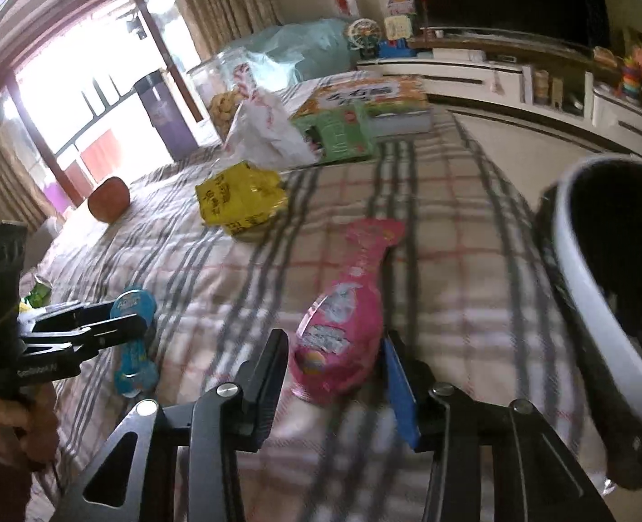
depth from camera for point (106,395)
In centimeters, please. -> Depth: 14.8 cm.
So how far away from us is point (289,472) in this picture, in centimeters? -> That's 8.9 cm.
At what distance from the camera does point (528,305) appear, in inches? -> Estimated at 3.7 in.
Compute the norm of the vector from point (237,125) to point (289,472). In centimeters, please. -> They're about 21.1 cm apart.
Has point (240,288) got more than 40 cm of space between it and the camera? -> no
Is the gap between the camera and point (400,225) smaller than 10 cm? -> no
